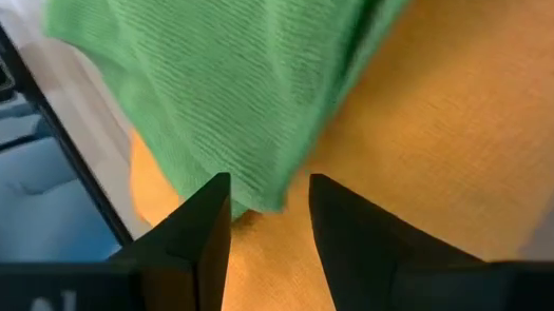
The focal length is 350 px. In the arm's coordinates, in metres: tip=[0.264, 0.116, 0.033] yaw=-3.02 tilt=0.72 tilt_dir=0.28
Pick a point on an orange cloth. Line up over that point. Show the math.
Orange cloth: pixel (436, 154)
Going straight down, the gripper lands at: (295, 178)
Offset right in the image ≈ 0.038 m
Offset up in the image ≈ 0.022 m
Image right, in the arm's axes = (cos(yaw), sin(yaw)) = (cos(-3.02), sin(-3.02)) = (-0.993, -0.121)
Image up, in the arm's axes = (-sin(yaw), cos(yaw)) = (0.121, -0.993)
Move = offset right × image right + offset up × image up = 0.038 × (-0.993, -0.121) + 0.022 × (0.121, -0.993) = (-0.035, -0.026) m
Target = tip + move = (0.264, 0.116) + (-0.035, -0.026) = (0.229, 0.090) m
Distance to move = √((-0.035)² + (-0.026)²) = 0.044 m
Already lined up (within 0.02 m)? 0.044 ≥ 0.02, so no
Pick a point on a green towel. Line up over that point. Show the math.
Green towel: pixel (262, 190)
Going straight down, the gripper lands at: (295, 178)
Offset right in the image ≈ -0.010 m
Offset up in the image ≈ -0.007 m
Image right, in the arm's axes = (cos(yaw), sin(yaw)) = (cos(-3.02), sin(-3.02)) = (-0.993, -0.121)
Image up, in the arm's axes = (-sin(yaw), cos(yaw)) = (0.121, -0.993)
Move = offset right × image right + offset up × image up = -0.010 × (-0.993, -0.121) + (-0.007) × (0.121, -0.993) = (0.009, 0.008) m
Target = tip + move = (0.264, 0.116) + (0.009, 0.008) = (0.273, 0.124) m
Distance to move = √(0.009² + 0.008²) = 0.012 m
Already lined up (within 0.02 m)? 0.012 < 0.02, so yes
